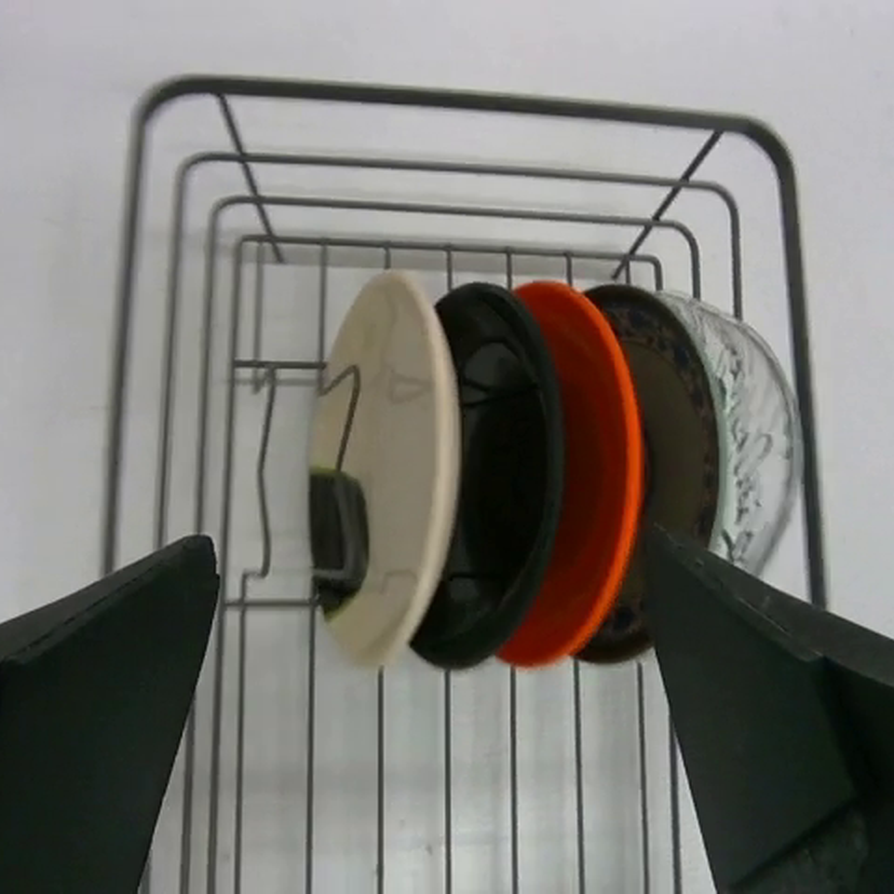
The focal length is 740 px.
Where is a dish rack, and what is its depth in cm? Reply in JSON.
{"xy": [328, 777], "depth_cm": 34.1}
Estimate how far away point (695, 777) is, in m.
0.12
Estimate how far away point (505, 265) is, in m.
0.39
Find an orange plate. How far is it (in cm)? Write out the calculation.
Pixel: (602, 488)
Edges: (568, 654), (583, 295)
Apparent size = √((583 - 568)² + (654 - 295)²) = 359 px
True size ≈ 12.4 cm
Distance = focal length · true size / apparent size = 740 · 12.4 / 359 = 25.6 cm
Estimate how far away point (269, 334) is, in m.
0.37
